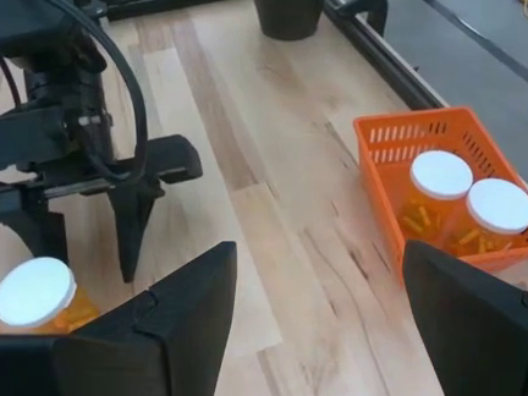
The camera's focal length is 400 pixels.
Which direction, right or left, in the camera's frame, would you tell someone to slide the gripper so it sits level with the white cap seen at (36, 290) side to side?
Left.
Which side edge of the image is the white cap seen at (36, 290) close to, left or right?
Left.
